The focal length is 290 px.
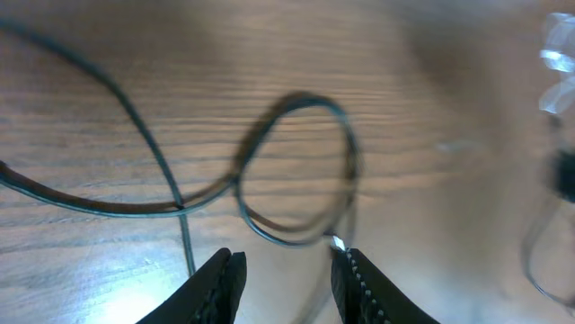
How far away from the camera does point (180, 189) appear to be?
204 mm

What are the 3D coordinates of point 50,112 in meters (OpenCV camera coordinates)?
(-0.138, -0.029, 0.167)

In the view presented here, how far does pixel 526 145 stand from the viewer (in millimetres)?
485

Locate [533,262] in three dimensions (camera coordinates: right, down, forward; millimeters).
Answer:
(424, 174, 503)

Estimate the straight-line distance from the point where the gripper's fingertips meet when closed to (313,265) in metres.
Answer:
0.180

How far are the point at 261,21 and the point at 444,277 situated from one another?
36.5 centimetres

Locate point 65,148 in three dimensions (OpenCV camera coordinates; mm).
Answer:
(-133, -8, 171)

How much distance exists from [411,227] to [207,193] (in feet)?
0.782

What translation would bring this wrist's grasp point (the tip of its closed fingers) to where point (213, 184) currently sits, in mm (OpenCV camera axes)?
(-55, -17, 121)

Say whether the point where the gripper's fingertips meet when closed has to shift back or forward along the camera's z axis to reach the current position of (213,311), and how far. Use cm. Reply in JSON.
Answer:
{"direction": "back", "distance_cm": 2.2}

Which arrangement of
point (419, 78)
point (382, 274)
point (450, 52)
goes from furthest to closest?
point (450, 52), point (419, 78), point (382, 274)

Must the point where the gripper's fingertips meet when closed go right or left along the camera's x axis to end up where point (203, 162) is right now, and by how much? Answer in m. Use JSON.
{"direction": "left", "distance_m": 0.062}

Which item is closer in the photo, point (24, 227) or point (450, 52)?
point (24, 227)

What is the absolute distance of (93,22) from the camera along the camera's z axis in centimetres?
17.7

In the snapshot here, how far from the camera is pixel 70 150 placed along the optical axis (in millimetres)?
172

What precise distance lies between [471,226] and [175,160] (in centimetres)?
39.3

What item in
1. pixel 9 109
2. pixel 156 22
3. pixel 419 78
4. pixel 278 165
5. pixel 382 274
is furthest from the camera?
pixel 419 78

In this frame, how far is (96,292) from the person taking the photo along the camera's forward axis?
0.179 meters

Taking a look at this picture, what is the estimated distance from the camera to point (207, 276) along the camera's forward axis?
0.073 metres

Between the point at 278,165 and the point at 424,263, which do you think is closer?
the point at 278,165

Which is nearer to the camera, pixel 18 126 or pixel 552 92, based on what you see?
pixel 18 126

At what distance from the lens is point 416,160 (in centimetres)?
33.7

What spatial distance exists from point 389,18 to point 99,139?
0.971 ft

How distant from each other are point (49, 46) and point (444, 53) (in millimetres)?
392

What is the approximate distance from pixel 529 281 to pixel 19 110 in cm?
69.7

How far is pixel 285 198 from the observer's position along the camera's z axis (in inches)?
9.76

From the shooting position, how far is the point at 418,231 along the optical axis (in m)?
0.340
